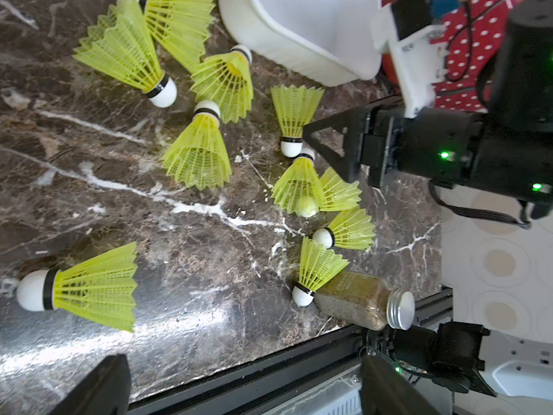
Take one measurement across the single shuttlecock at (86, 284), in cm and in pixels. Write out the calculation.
Real size ≈ 7.8 cm
Edge pixels: (20, 280), (135, 287)
Apparent size = √((135 − 20)² + (287 − 280)²) = 115 px
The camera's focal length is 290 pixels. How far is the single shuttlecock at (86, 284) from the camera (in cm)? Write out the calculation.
Depth = focal length × real size ÷ apparent size = 290 × 7.8 ÷ 115 = 19.7 cm
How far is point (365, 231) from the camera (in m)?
0.395
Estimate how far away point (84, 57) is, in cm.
20.9
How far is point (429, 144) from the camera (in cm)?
23.9
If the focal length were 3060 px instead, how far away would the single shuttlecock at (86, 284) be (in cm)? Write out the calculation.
Depth = focal length × real size ÷ apparent size = 3060 × 7.8 ÷ 115 = 207.5 cm
